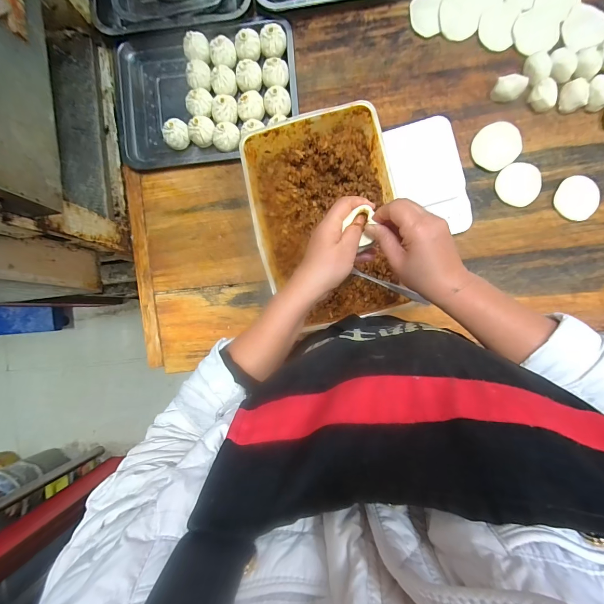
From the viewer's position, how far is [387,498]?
136 mm

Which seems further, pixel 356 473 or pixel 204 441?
pixel 204 441

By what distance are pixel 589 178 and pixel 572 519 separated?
0.668m

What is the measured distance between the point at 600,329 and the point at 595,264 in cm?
12.0

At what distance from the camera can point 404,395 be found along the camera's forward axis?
192mm

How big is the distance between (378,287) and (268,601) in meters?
0.454

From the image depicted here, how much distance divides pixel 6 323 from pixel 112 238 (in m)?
1.336

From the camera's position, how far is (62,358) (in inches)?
64.05

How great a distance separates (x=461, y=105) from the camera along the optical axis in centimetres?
59.0

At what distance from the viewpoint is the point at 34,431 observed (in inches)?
60.59

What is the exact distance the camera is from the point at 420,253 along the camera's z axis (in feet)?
1.031

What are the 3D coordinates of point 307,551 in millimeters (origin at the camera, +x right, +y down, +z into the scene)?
(3, 115, 140)

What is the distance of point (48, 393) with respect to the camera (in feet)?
5.181

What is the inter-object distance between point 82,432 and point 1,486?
0.306 metres

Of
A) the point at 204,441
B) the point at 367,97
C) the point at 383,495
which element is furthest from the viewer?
the point at 367,97

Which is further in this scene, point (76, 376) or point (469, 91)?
point (76, 376)

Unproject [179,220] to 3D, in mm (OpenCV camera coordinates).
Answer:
(-236, -156, 636)

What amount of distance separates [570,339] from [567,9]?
0.661 m

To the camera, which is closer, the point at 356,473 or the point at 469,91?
the point at 356,473

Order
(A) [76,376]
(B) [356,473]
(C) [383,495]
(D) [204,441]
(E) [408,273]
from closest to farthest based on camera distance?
(C) [383,495]
(B) [356,473]
(D) [204,441]
(E) [408,273]
(A) [76,376]

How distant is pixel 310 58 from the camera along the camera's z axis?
61.3 cm

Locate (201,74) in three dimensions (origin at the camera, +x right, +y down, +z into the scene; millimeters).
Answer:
(-178, -407, 598)

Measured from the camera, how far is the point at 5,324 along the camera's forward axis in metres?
1.478
